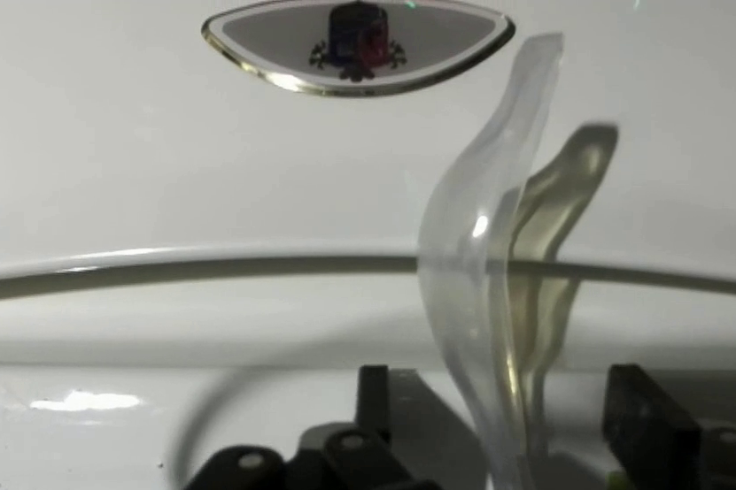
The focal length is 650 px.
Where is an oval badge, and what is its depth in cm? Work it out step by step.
Location: (329, 47)
Edges: (215, 48), (499, 48)
Span in pixels = 499 − 215 = 284 px
True span ≈ 8.7 cm
Distance from the camera = focal length × true span / span in pixels = 650 × 8.7 / 284 = 19.9 cm
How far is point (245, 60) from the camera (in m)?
0.199
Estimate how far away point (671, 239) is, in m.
0.181
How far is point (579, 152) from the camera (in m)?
0.190
